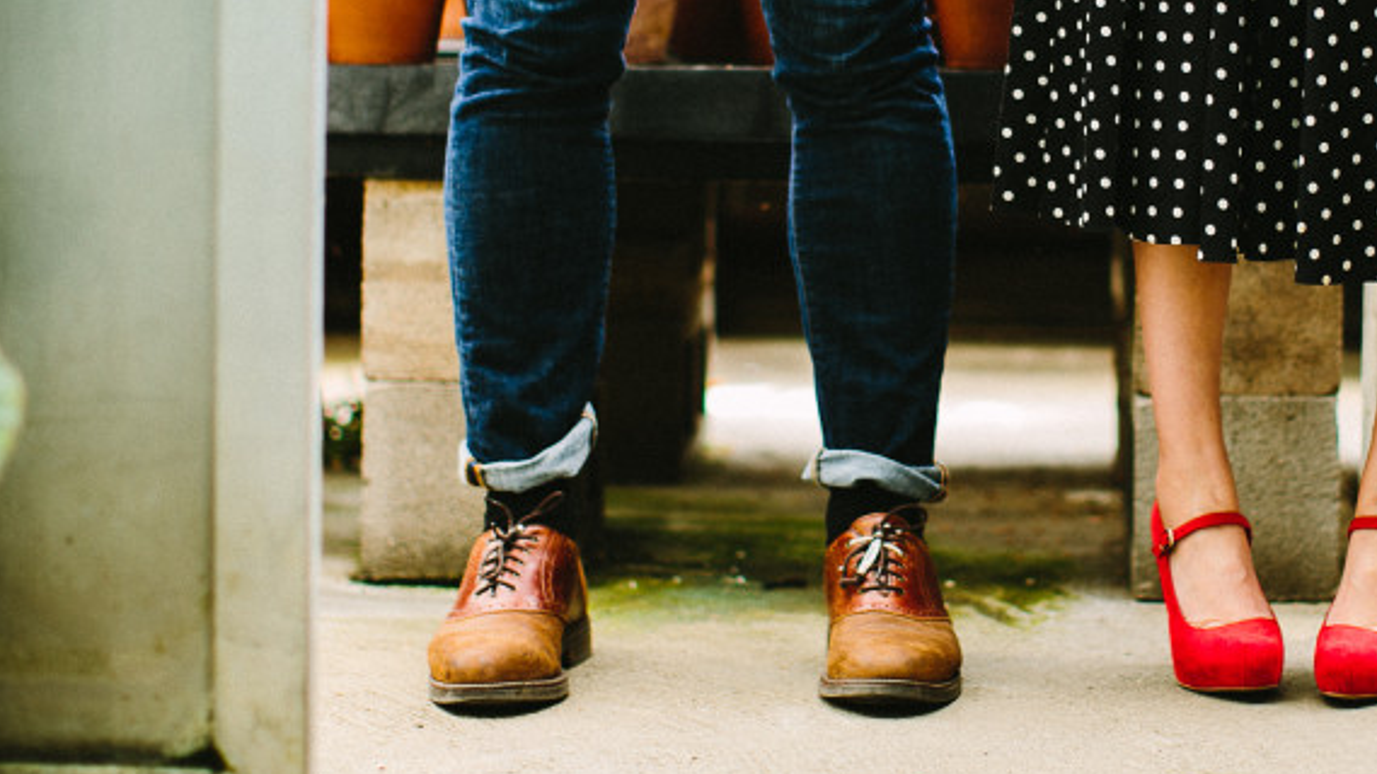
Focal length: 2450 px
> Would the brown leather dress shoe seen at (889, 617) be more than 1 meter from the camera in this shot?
Yes
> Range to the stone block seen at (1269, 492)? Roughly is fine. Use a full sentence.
Along the camera's viewing axis, the stone block seen at (1269, 492) is 2.5 meters out.
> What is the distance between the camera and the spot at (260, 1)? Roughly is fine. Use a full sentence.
The estimated depth of the spot at (260, 1) from the camera is 1.7 meters.
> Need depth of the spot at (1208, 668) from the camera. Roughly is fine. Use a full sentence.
From the viewpoint of this photo, the spot at (1208, 668) is 2.1 meters away.
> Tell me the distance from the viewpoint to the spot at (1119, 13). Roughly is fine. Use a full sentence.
The camera depth at the spot at (1119, 13) is 2.2 meters.
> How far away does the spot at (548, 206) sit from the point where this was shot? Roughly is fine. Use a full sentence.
From the viewpoint of this photo, the spot at (548, 206) is 2.2 meters away.
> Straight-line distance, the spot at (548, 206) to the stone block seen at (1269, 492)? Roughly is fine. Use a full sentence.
A string stretched from the spot at (548, 206) to the stone block seen at (1269, 492) would measure 0.8 meters.
